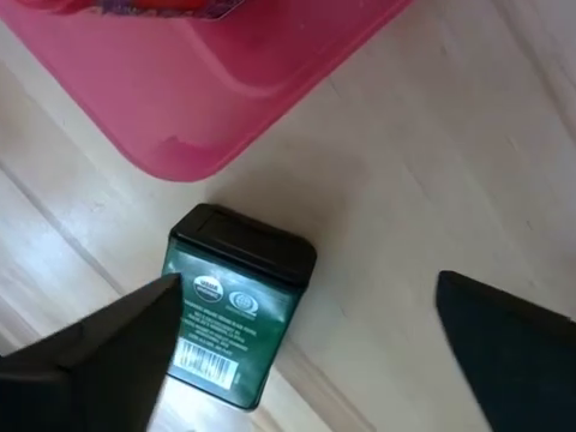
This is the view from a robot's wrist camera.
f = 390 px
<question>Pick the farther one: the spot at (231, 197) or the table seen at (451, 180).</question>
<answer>The spot at (231, 197) is more distant.</answer>
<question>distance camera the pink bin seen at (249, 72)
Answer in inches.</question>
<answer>It's 5.6 inches away.</answer>
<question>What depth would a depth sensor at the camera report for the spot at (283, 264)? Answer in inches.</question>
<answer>Somewhere near 5.9 inches.</answer>
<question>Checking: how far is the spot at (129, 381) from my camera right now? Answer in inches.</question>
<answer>I'd estimate 3.0 inches.</answer>
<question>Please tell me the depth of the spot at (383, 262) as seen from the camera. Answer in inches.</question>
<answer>6.6 inches.</answer>
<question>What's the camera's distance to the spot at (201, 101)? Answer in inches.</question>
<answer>The spot at (201, 101) sits about 5.5 inches away.</answer>
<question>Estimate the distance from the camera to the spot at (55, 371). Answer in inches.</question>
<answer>Maybe 2.2 inches.</answer>
